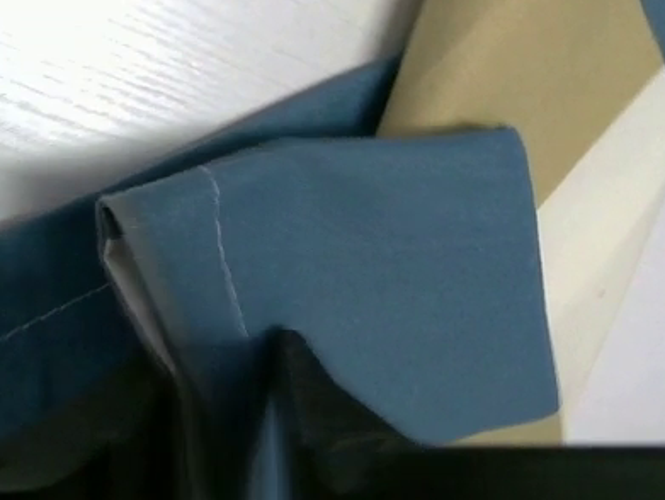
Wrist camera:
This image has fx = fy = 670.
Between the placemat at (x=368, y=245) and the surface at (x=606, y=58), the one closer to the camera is the placemat at (x=368, y=245).
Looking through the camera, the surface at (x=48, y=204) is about 129 mm away.
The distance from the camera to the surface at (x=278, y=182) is 127 mm.
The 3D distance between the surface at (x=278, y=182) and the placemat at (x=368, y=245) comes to 28 mm.
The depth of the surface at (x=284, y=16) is 154 mm.
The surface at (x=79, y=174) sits 132 mm from the camera.
